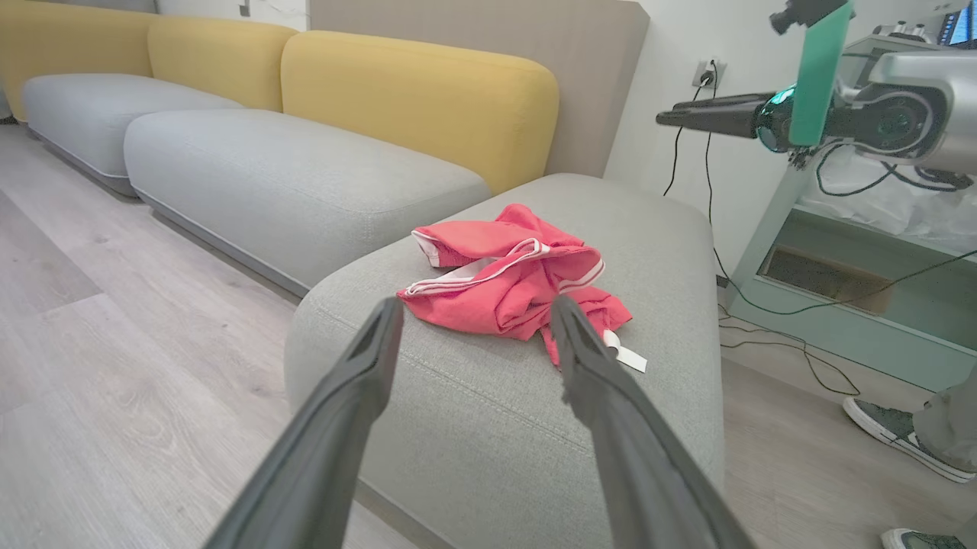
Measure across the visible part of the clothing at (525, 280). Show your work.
Physical size ~ 28.9 cm
Opposite edges: (419, 245), (631, 316)
Size in the image = sqrt((631 - 419)**2 + (316 - 245)**2) = 224 px
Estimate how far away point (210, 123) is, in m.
1.103
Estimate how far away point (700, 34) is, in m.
1.196
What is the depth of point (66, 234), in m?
1.082
